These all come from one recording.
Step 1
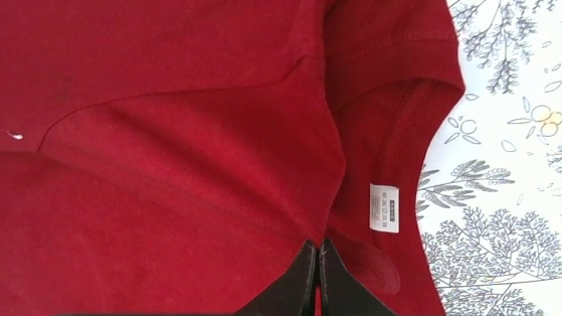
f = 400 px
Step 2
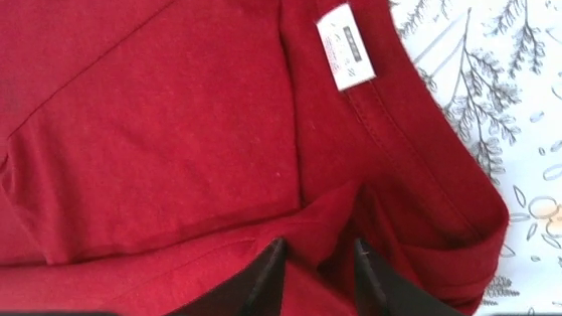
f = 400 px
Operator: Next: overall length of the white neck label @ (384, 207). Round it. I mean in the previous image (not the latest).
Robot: 3 cm
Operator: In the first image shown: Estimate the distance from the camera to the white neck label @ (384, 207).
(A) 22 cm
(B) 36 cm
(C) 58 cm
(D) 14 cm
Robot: (A)
